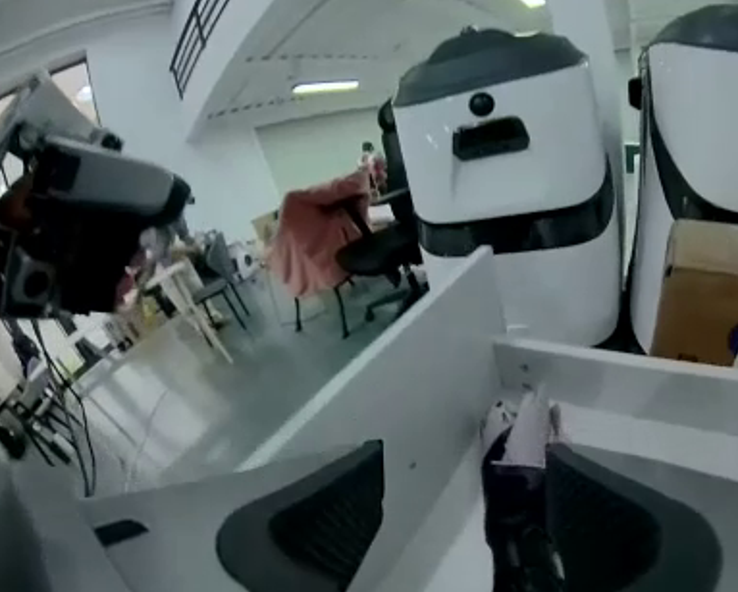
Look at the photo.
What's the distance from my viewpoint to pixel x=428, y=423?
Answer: Estimated at 23.2 cm.
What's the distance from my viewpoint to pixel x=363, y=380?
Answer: Estimated at 19.1 cm.
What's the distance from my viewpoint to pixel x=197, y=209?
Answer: Estimated at 434.9 cm.
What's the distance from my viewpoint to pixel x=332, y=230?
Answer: Estimated at 167.5 cm.
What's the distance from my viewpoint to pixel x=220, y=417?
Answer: Estimated at 166.9 cm.
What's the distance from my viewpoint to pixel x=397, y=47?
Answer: Estimated at 352.6 cm.
